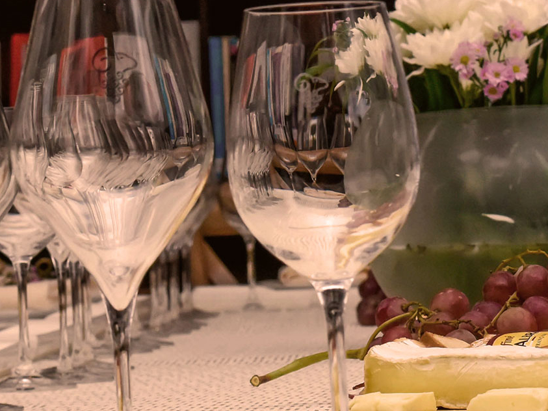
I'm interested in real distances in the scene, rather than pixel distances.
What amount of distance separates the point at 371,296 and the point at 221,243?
78.0 inches

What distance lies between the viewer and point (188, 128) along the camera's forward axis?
2.28 feet

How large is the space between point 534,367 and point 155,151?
26 cm

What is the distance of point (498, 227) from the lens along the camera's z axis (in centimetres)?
124

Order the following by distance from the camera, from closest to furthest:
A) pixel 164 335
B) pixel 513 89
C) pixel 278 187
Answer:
pixel 278 187, pixel 513 89, pixel 164 335

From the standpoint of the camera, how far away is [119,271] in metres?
0.70

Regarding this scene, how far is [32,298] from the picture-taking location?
1.66 metres

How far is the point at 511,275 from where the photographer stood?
1.10 metres

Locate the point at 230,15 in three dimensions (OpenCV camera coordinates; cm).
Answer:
(-9, -43, 354)

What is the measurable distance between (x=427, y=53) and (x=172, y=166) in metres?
0.58

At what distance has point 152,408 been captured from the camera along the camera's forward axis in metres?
1.03

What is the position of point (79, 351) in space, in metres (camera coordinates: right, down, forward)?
(-0.17, 0.13, 1.36)

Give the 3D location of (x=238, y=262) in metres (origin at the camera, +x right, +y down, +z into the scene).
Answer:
(-0.08, 0.13, 3.54)

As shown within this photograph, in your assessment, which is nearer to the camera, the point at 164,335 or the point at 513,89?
the point at 513,89

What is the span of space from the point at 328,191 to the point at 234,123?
0.05 meters

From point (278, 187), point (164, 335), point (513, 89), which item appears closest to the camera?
point (278, 187)

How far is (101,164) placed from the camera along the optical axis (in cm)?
67

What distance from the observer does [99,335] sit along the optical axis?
152cm

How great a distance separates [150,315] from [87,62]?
966 millimetres

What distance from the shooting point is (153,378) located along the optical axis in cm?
119

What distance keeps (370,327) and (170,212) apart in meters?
0.78
